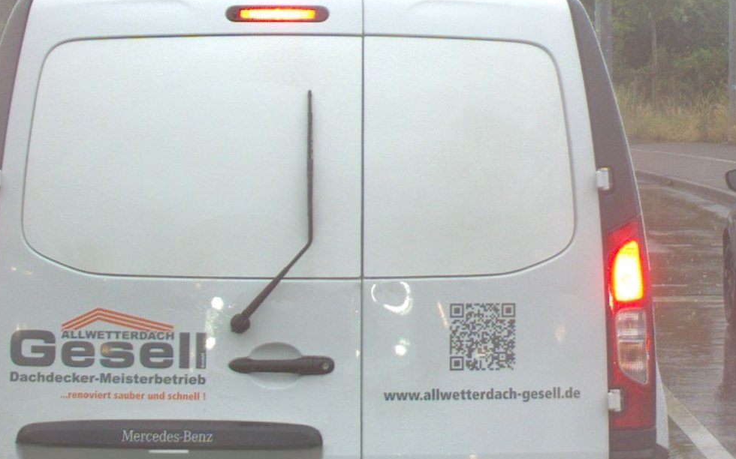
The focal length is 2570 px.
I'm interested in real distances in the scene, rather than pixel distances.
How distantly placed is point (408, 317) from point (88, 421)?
2.47ft

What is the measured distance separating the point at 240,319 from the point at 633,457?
0.93 metres

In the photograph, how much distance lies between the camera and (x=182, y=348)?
5.80 m

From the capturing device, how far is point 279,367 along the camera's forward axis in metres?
5.79

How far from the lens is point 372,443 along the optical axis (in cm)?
578

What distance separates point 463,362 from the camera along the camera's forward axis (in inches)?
229

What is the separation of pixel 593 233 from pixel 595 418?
416mm

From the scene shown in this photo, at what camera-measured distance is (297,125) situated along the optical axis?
578 centimetres

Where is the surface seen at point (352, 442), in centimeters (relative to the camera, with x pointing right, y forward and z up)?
(-3, 576, -47)

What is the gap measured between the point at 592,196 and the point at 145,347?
42.0 inches

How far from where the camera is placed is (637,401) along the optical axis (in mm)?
5843

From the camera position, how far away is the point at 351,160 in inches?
229

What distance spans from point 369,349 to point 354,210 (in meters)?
0.31

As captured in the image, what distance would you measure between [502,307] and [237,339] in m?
0.60

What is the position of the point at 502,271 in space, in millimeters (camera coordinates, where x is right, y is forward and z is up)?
(303, 5797, -94)

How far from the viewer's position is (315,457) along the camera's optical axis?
19.0ft

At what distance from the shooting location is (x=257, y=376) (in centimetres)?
581

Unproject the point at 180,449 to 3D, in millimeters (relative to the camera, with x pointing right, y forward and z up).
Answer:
(-418, 5799, -489)
